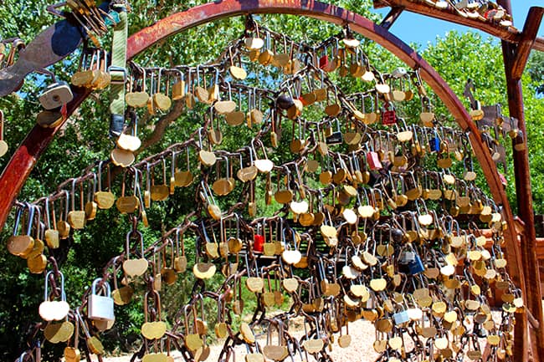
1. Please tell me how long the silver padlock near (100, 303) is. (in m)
0.07 meters
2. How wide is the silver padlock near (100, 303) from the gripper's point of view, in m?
0.04 meters
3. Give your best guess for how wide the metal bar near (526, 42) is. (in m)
0.04 meters
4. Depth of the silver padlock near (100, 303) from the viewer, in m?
1.21 meters
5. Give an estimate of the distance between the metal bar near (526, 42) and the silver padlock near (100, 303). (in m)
1.56 meters
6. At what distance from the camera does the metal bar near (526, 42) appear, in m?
2.21 meters
